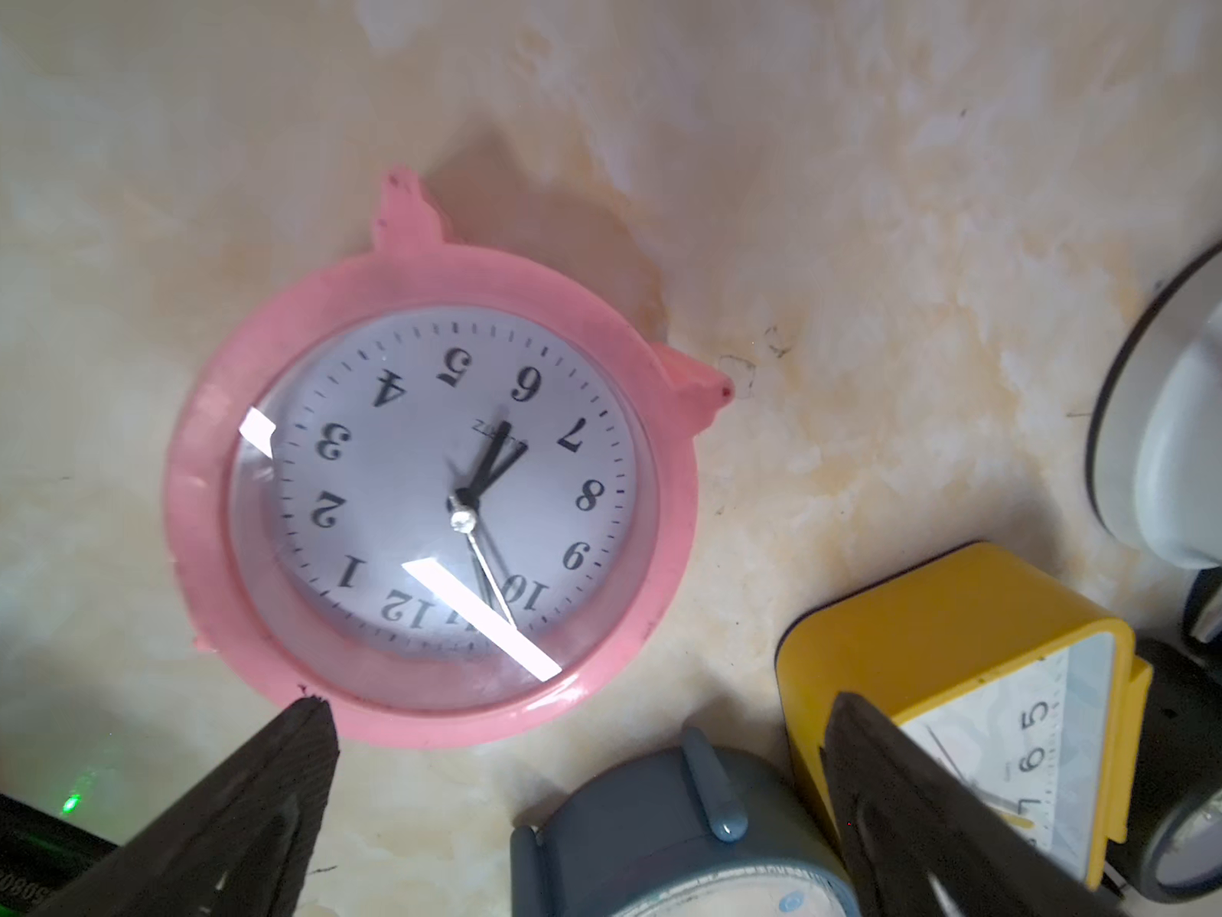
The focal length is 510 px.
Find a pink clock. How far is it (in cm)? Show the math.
Pixel: (435, 468)
Edges: (216, 354), (648, 635)
Apparent span = √((648 - 216)² + (635 - 354)²) = 515 px
Physical span ≈ 10.1 cm
Distance from the camera = focal length · physical span / apparent span = 510 · 10.1 / 515 = 10.0 cm
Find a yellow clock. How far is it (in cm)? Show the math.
Pixel: (1026, 711)
Edges: (776, 663), (1138, 734)
Apparent span = √((1138 - 776)² + (734 - 663)²) = 369 px
Physical span ≈ 12.3 cm
Distance from the camera = focal length · physical span / apparent span = 510 · 12.3 / 369 = 17.0 cm
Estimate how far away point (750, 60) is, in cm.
12.3
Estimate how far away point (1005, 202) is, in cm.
14.8
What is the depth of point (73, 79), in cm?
10.0
